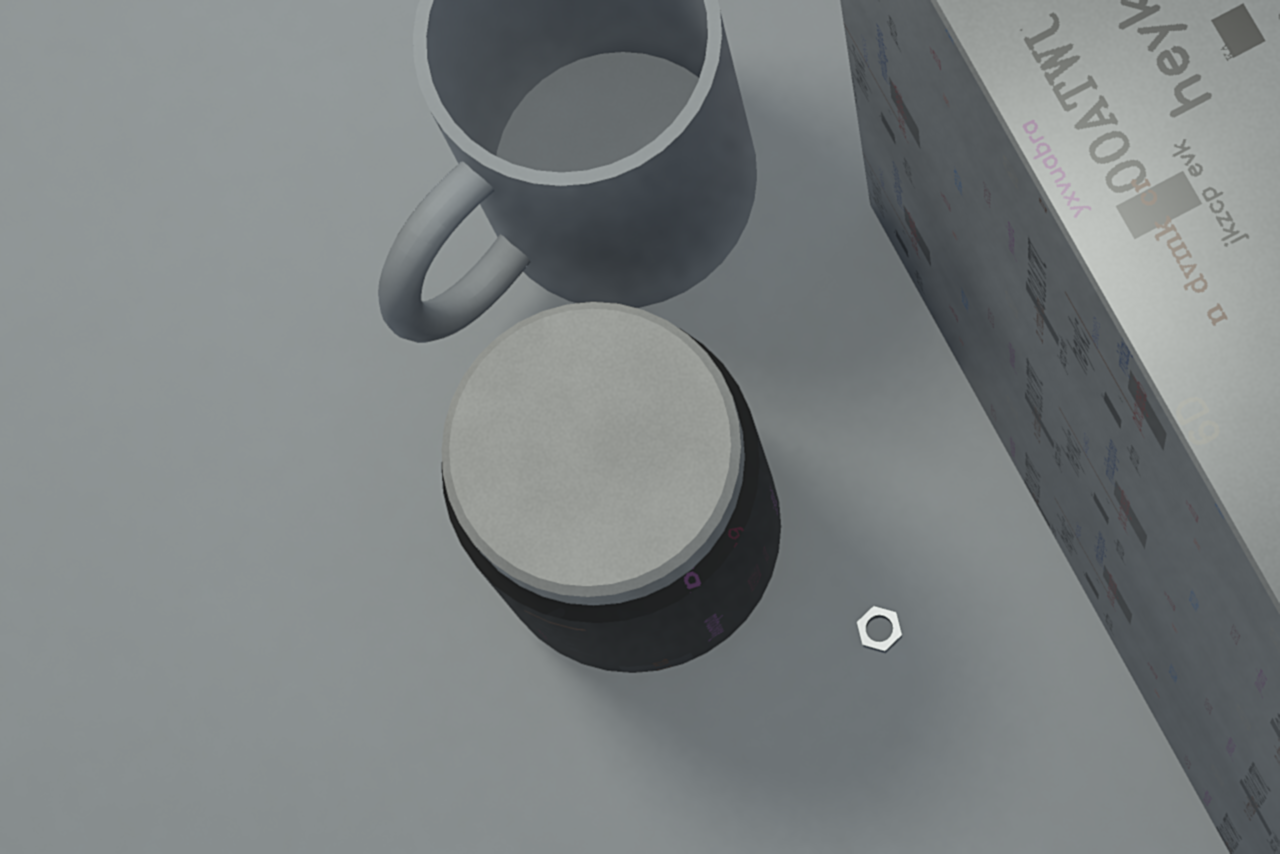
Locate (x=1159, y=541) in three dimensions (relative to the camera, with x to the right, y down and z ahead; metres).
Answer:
(0.100, 0.022, 0.691)

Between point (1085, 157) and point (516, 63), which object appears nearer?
point (1085, 157)

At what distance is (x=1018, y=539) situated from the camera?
874mm

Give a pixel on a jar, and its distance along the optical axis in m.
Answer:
(611, 486), 0.783 m

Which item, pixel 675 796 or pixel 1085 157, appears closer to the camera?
pixel 1085 157

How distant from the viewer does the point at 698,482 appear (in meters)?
0.781

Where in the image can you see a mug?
[572,119]

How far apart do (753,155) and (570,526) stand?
146mm

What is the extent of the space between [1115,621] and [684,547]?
118 mm

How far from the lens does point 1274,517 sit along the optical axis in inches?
23.46

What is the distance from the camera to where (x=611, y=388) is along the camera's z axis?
78.8 centimetres

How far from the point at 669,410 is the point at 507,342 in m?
0.039

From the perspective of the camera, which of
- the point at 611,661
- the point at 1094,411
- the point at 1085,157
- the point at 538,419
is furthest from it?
the point at 611,661

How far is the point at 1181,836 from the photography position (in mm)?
855

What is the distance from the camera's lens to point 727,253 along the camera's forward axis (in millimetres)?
895

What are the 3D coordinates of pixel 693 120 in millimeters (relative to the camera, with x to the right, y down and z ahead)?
(12, -67, 790)

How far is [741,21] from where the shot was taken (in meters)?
0.909

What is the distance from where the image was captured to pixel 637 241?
2.755 feet

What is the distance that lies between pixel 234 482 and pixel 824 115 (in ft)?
0.569
